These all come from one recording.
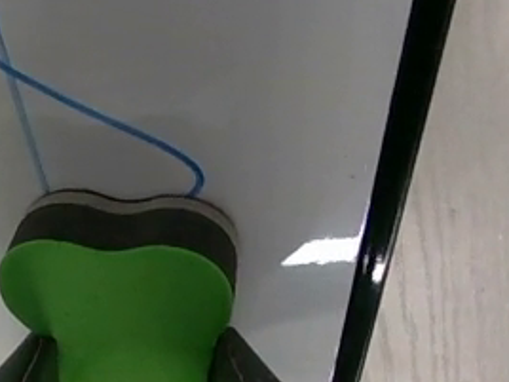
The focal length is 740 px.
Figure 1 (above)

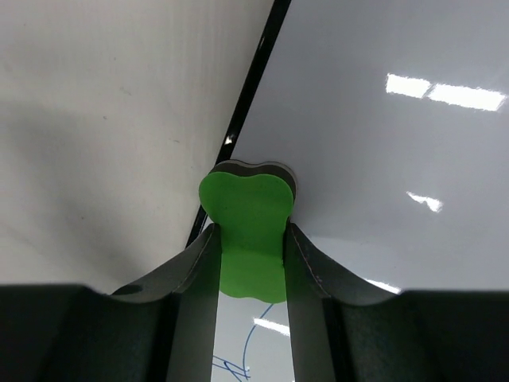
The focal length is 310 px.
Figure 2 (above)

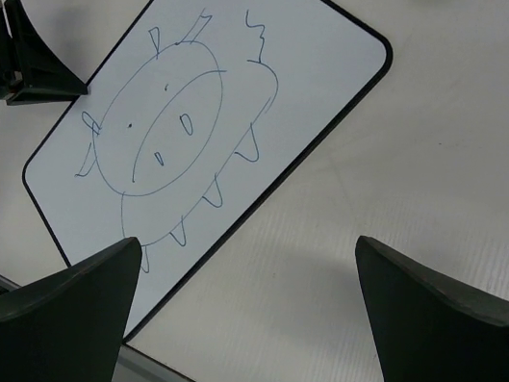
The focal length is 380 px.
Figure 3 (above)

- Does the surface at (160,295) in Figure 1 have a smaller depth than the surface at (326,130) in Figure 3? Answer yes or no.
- yes
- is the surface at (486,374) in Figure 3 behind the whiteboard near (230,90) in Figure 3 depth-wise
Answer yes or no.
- no
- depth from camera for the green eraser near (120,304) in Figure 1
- 13.2 cm
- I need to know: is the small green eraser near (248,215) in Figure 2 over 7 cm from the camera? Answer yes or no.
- yes
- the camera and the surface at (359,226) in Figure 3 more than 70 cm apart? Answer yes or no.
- no
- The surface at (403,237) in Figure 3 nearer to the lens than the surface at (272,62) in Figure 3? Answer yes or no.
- yes
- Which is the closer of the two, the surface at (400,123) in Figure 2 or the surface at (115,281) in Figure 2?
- the surface at (400,123) in Figure 2
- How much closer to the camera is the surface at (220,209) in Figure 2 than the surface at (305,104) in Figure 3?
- 22.7 cm
